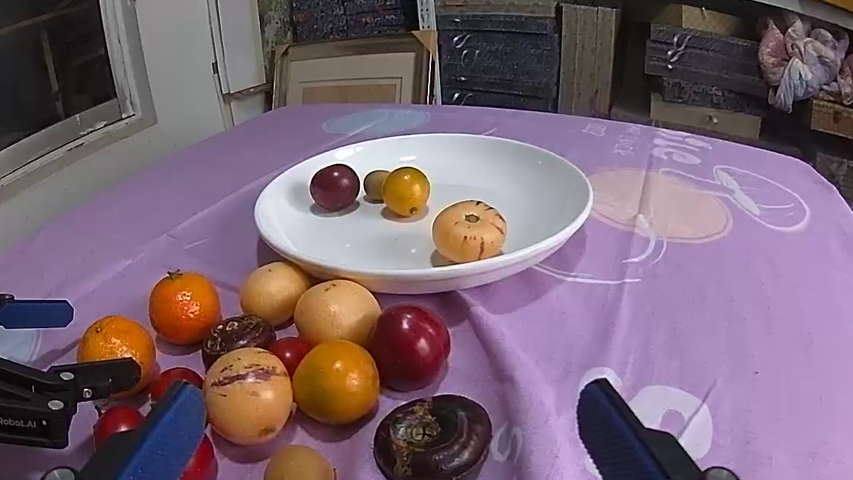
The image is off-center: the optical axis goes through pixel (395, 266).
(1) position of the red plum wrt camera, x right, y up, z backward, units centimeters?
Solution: (1.0, -4.0, -20.4)
